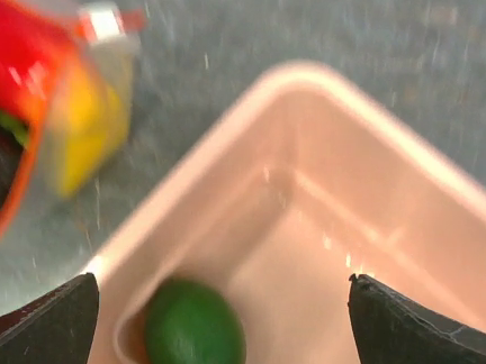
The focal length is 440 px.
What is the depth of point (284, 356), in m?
0.343
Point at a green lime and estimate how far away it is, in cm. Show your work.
Pixel: (194, 329)
Opposite edges: (145, 341), (244, 341)
Size in the image = 244 - 145 = 99 px
Actual size: about 6.5 cm
Depth = focal length * actual size / size in the image = 440 * 6.5 / 99 = 28.9 cm
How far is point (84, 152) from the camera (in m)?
0.284
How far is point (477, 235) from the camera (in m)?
0.239
